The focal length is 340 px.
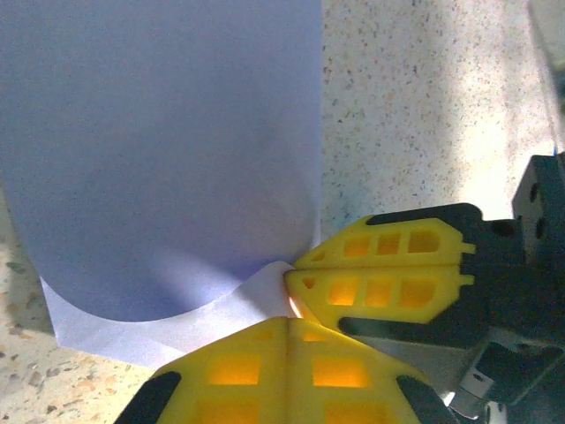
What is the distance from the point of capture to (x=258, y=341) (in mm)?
77

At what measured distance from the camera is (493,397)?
0.100 meters

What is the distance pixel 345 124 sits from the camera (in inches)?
5.77

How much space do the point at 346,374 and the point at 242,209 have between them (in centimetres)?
6.3

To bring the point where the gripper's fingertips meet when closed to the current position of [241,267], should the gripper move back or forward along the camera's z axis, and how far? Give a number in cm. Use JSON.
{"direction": "forward", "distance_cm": 2.7}

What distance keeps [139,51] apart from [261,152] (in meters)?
0.048

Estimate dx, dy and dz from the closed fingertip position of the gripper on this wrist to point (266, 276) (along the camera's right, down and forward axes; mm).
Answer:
(-7, -10, 35)

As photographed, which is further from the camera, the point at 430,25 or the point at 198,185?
the point at 430,25

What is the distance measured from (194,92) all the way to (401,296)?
0.277 ft

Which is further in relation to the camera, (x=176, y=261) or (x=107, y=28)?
(x=176, y=261)

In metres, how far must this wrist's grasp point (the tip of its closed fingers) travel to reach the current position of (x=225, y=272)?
0.034

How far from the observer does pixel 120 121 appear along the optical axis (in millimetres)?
86

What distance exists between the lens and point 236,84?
0.351 feet

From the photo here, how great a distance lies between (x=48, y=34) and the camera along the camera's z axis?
73mm

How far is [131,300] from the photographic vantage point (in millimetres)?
95

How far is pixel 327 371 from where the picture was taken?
0.072 metres

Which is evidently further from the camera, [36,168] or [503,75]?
[503,75]

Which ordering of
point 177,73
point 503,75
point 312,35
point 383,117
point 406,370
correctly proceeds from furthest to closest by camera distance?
point 503,75, point 383,117, point 312,35, point 177,73, point 406,370

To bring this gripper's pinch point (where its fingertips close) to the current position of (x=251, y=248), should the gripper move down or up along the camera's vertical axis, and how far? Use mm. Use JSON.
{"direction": "up", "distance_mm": 21}

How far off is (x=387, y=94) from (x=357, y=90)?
24 mm

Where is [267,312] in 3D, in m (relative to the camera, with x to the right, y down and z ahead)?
(-0.006, 0.038, 0.131)

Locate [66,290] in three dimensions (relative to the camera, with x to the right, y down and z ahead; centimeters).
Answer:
(-5.3, 1.9, 8.4)

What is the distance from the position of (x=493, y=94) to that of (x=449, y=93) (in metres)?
0.080

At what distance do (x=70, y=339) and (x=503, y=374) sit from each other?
11.5cm

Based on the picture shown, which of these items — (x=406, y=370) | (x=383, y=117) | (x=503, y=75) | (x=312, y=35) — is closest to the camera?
(x=406, y=370)

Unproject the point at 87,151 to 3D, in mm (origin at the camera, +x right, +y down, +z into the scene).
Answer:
(-47, -14, 82)

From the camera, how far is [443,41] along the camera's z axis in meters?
0.194
